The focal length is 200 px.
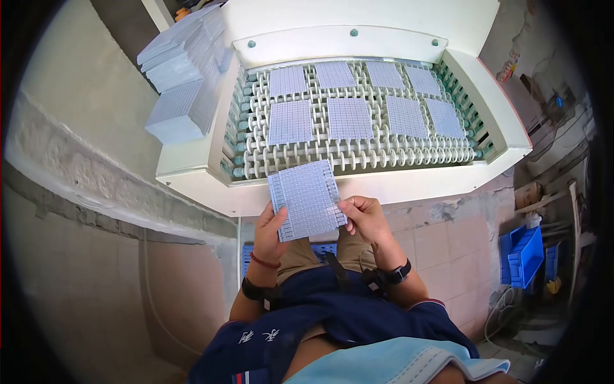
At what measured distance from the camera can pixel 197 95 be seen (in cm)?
31.3

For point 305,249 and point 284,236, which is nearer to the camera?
point 284,236

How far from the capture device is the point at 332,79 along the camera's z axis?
1.628 ft

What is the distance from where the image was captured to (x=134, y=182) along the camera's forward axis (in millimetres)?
472

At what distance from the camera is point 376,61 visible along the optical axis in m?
0.53

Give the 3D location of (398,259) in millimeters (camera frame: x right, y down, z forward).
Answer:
(183, 140, 322)

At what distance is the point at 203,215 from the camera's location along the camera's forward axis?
0.91m

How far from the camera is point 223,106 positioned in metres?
0.41

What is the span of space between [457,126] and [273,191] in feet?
1.72

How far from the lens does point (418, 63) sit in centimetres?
50.7

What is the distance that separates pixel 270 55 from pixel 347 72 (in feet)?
0.79

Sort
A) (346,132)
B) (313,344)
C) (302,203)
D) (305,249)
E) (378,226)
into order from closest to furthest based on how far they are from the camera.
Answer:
(313,344) < (378,226) < (302,203) < (346,132) < (305,249)

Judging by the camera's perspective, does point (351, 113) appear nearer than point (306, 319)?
No

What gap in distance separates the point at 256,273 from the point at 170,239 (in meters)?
1.24

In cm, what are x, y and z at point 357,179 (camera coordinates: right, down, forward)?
(12.4, -1.3, 42.5)

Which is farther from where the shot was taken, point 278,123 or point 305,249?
point 305,249

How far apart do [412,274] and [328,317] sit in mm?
212

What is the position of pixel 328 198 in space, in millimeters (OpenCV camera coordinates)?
(49, 23, 359)

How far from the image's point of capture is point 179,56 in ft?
0.89

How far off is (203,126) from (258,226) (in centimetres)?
22.4

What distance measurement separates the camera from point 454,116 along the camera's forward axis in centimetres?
41.7

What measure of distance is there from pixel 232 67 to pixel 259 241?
46.6cm

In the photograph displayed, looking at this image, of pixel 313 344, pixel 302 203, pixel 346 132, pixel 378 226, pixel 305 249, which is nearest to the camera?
pixel 313 344
